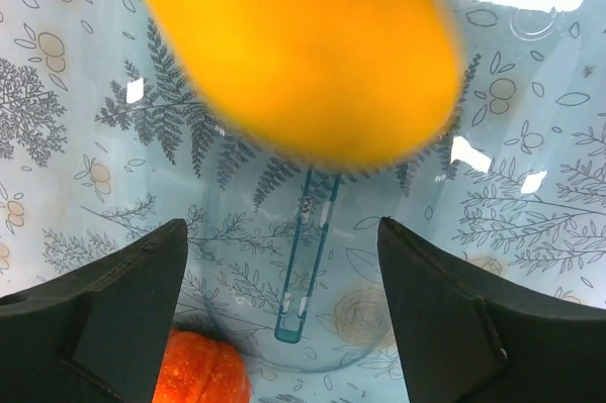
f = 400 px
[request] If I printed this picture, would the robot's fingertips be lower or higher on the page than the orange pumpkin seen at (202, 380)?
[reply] higher
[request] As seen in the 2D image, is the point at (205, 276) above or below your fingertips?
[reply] below
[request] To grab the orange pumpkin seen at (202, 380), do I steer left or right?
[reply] left
